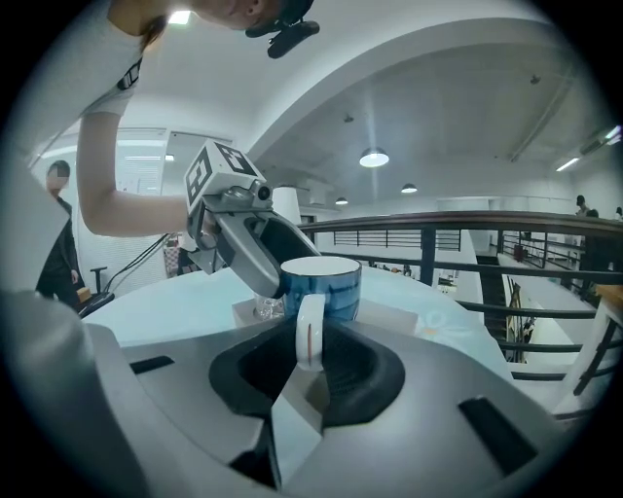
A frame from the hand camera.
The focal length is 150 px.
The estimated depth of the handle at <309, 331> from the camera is 9.1 cm.
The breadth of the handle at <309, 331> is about 1.8 cm.
